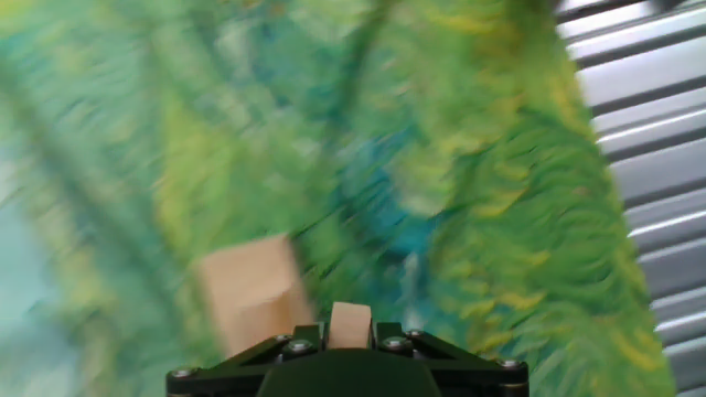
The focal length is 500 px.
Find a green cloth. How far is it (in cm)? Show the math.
Position in the image: (364, 125)
Endpoints: (14, 198), (618, 198)
Apparent size = 618 − 14 = 604 px
Physical size ≈ 47.7 cm
Distance from the camera = focal length × physical size ÷ apparent size = 500 × 47.7 ÷ 604 = 39.5 cm
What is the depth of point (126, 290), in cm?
39.1
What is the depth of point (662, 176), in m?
0.405
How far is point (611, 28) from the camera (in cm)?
40.4
